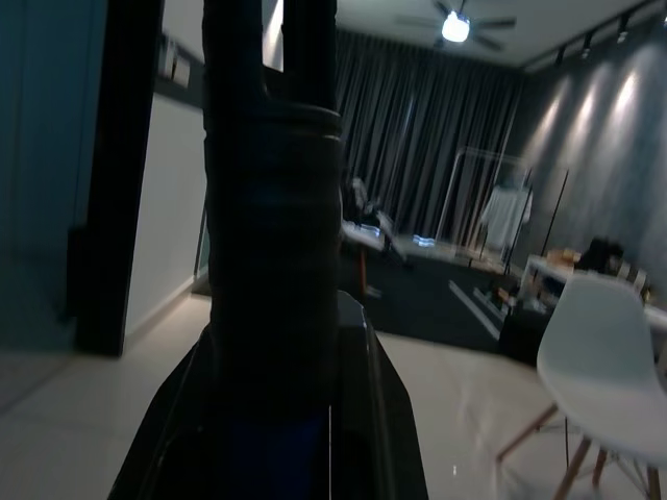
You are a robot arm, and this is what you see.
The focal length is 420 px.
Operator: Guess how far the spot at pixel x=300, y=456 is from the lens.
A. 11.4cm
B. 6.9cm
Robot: B
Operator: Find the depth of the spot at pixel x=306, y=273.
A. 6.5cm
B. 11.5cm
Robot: A
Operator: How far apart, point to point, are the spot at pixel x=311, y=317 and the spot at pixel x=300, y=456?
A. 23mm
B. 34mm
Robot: A
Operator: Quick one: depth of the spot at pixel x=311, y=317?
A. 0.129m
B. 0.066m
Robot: B
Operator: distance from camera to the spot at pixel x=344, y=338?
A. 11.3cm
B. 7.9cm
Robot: B
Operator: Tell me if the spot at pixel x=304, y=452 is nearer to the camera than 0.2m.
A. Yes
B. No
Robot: A
